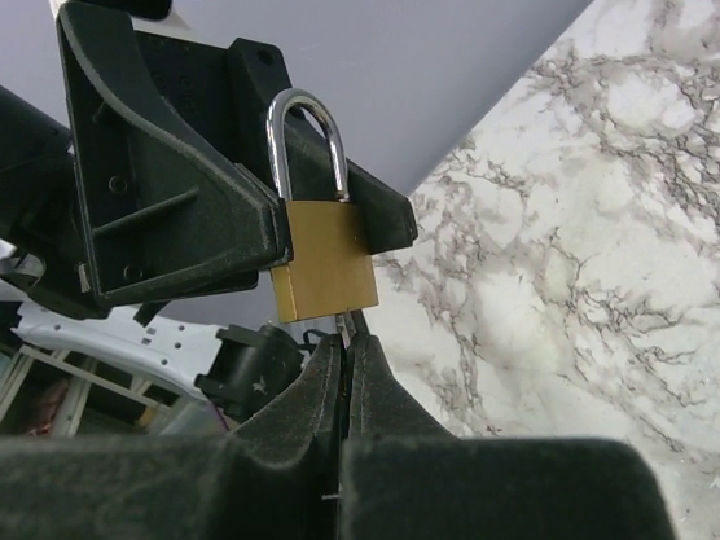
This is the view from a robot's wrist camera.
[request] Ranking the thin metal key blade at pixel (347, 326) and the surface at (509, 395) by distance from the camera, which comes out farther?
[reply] I think the surface at (509, 395).
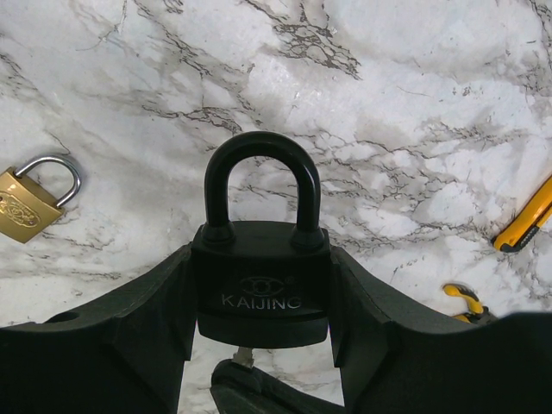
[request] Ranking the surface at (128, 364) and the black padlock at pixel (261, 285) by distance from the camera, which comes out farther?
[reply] I think the black padlock at pixel (261, 285).
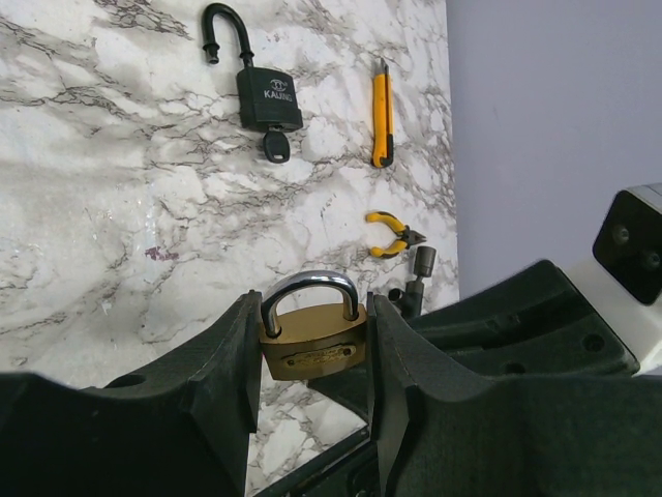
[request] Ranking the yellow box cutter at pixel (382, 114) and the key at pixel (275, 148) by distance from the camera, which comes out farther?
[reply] I think the yellow box cutter.
